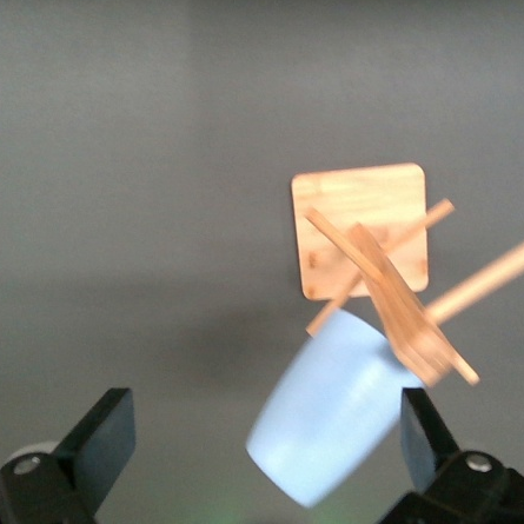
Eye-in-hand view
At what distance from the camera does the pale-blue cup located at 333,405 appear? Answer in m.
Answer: 0.269 m
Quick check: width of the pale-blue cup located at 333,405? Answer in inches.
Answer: 2.8 in
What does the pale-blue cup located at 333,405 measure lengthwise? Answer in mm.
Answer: 106 mm
